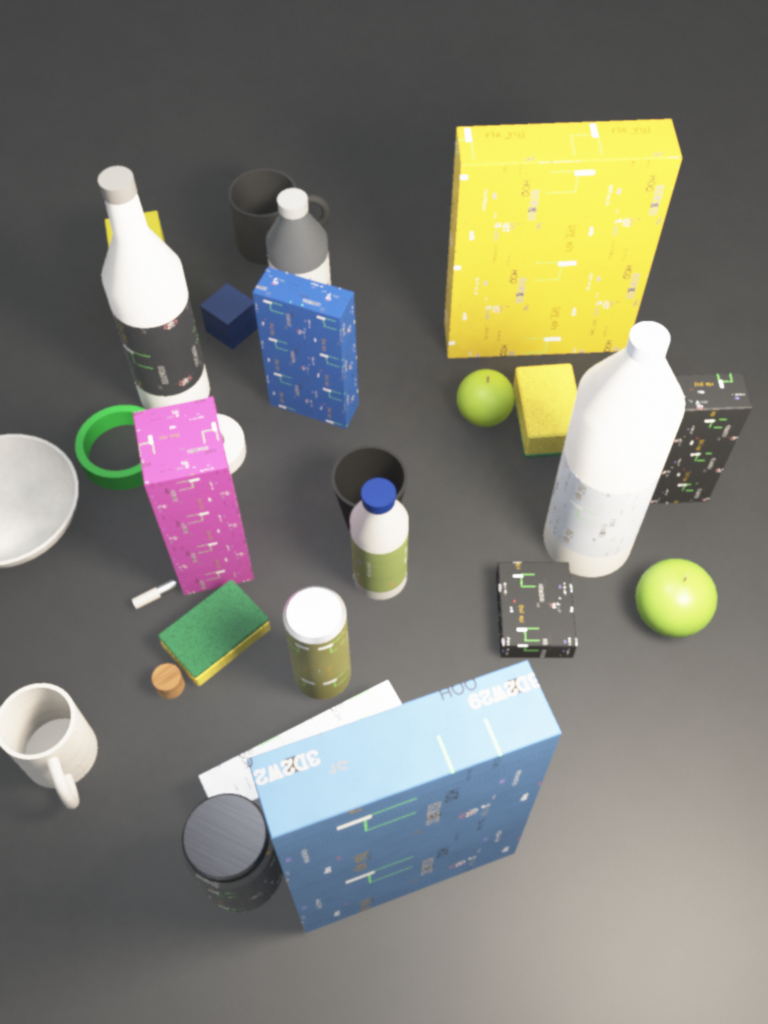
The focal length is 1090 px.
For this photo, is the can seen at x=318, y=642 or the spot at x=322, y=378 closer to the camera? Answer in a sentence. Between the can seen at x=318, y=642 and the spot at x=322, y=378, the one that comes first in depth is the can seen at x=318, y=642.
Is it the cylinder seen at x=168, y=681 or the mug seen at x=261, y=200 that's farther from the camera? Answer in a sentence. Comparing the cylinder seen at x=168, y=681 with the mug seen at x=261, y=200, the object at greater depth is the mug.
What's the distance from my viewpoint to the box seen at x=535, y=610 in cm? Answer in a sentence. The depth of the box seen at x=535, y=610 is 102.7 cm.
